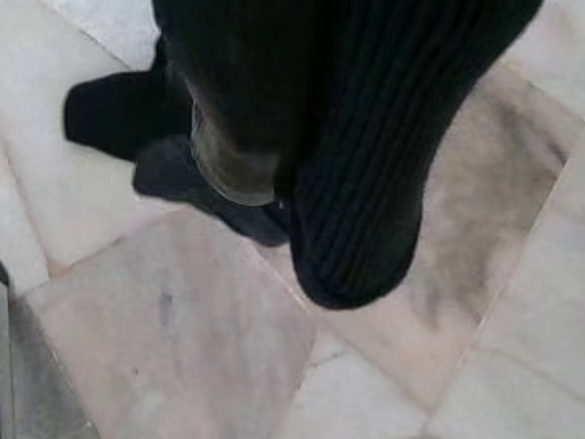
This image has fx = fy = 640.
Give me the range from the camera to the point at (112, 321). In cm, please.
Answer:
65.7 cm
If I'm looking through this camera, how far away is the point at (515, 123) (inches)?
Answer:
25.6 in
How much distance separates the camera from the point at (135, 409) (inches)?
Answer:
26.9 in
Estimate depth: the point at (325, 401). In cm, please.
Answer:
70.4 cm
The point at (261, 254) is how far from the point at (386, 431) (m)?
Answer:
0.259 m
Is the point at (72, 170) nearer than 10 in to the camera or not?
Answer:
No
